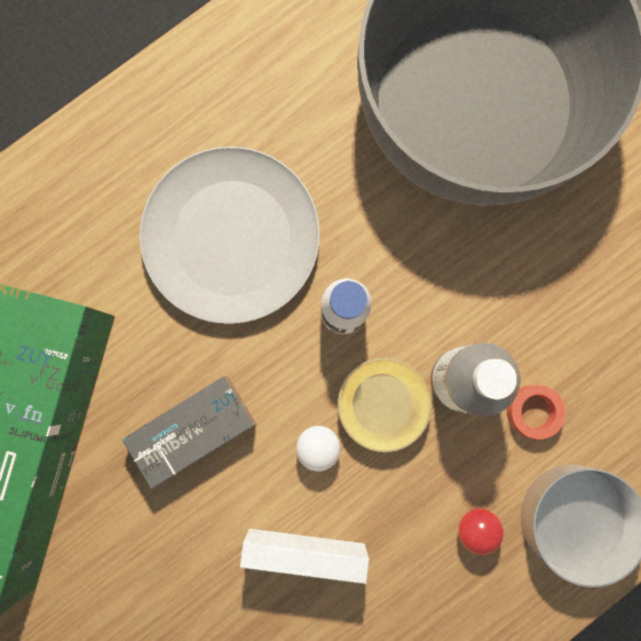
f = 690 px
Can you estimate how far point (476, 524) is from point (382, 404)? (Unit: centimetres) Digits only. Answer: 13.3
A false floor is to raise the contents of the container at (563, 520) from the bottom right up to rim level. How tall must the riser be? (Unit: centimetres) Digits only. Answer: 4.0
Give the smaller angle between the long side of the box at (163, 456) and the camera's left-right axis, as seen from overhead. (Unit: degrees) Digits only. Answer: 32
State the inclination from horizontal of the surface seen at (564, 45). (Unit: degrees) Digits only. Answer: 65
